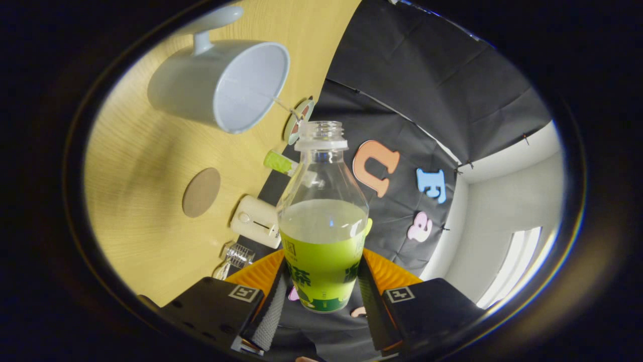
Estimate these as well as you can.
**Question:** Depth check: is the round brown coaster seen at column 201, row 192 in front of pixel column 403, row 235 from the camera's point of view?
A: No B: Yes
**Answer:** B

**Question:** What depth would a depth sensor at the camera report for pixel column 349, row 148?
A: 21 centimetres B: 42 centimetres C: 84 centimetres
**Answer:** C

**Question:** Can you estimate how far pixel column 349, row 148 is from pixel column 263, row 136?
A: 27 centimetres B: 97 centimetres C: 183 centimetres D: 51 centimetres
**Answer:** D

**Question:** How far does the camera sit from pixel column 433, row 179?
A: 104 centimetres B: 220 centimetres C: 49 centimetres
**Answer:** A

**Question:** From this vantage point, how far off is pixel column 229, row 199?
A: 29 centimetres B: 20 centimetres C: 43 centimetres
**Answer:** C

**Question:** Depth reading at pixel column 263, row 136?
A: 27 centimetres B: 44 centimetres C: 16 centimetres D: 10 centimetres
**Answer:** B

